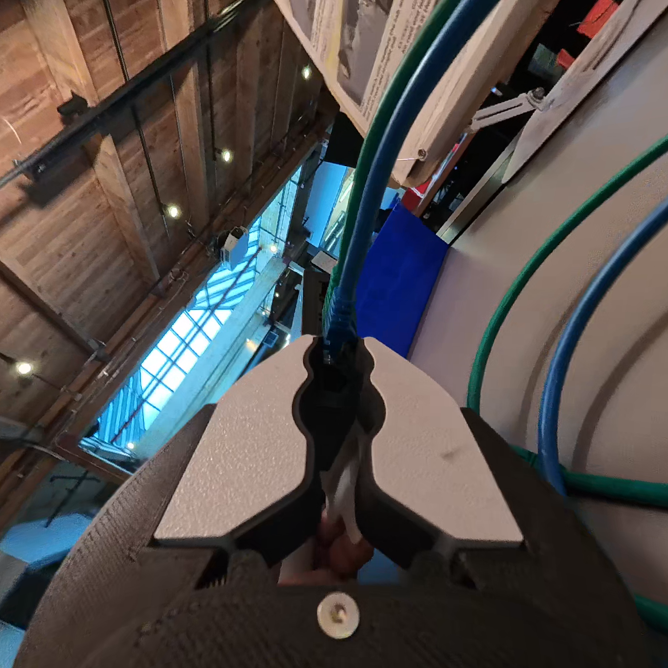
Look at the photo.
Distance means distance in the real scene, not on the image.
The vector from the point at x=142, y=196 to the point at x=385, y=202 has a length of 3.0 m.
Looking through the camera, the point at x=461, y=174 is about 1.9 m away.
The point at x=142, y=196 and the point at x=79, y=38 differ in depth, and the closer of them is the point at x=79, y=38.
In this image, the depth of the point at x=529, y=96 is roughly 0.5 m.
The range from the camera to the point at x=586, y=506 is 0.1 m.
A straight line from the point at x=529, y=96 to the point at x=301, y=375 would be 0.5 m long.
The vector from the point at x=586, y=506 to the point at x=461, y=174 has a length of 2.1 m.
